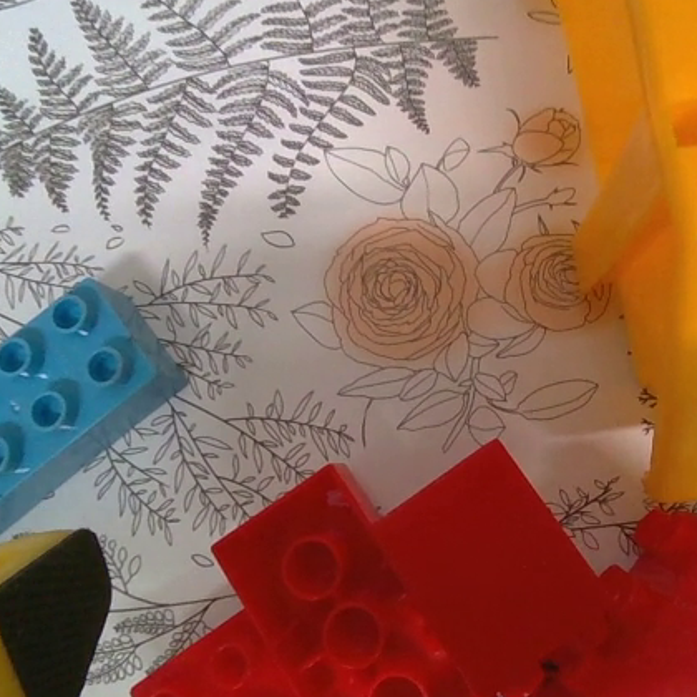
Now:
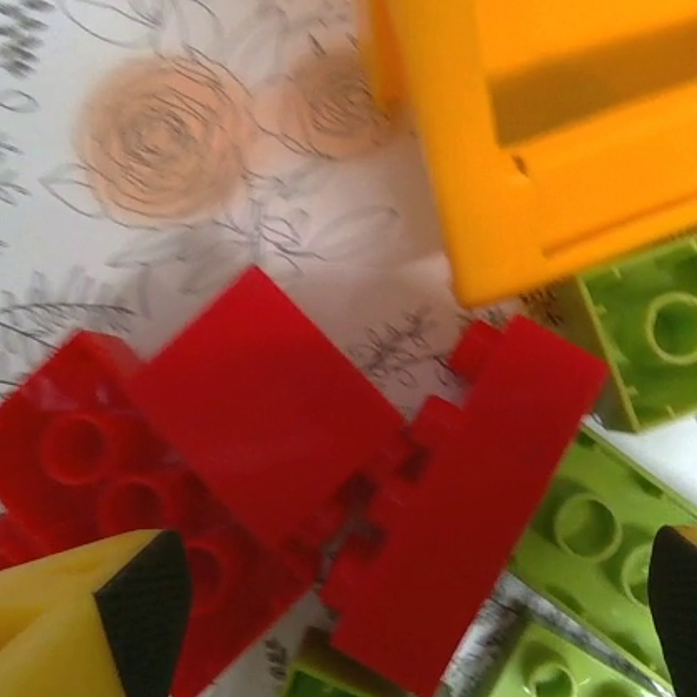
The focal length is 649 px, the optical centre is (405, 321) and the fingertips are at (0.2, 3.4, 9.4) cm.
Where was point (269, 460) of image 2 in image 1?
[489, 619]
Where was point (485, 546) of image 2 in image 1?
out of view
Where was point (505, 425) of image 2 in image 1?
out of view
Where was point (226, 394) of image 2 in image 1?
[459, 551]
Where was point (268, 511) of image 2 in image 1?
[482, 665]
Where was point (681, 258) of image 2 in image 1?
out of view
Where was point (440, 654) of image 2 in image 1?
out of view
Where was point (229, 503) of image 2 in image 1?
[449, 652]
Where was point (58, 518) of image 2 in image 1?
[289, 627]
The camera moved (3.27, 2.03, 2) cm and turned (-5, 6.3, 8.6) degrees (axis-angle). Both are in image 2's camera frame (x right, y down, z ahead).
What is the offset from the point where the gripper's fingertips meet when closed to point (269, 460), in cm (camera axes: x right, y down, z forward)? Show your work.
In image 1: (489, 619)
Lens distortion: small
Corrected for the turn = (489, 619) rotated by (5, -6.3, -8.6) degrees = (453, 540)
Disparity in x = 453 - 269 = 184 px
Pixels from centre = 453 - 405 = 48 px
Depth = (focal length · move right - pixels from centre · move ahead) / disparity = (649 · 3.27 - 48 · 2) / 184 = (2122.23 - 96) / 184 = 2026.23 / 184 = 11.0 cm
Right of the camera = (x - centre x) · depth / focal length = (269 - 405) · 11.0 / 649 = -2.3 cm
Down from the camera = (y - centre y) · depth / focal length = (460 - 321) · 11.0 / 649 = 2.4 cm
Offset = (right, down, depth) - fingertips = (-2.3, 2.4, 11.0) - (0.2, 3.4, 9.4) = (-2.5, -1.0, 1.6) cm
Between the fingers? no
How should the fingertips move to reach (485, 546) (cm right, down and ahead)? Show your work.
In image 1: out of view, so can't triangulate
Depth ≈ 10.8 cm
Right of the camera = (x - centre x) · depth / focal length = (485 - 405) · 10.8 / 649 = 1.3 cm
Down from the camera = (y - centre y) · depth / focal length = (546 - 321) · 10.8 / 649 = 3.7 cm
Offset = (right, down, depth) - fingertips = (1.3, 3.7, 10.8) - (0.2, 3.4, 9.4) = (1.1, 0.3, 1.4) cm
Between the fingers? maybe
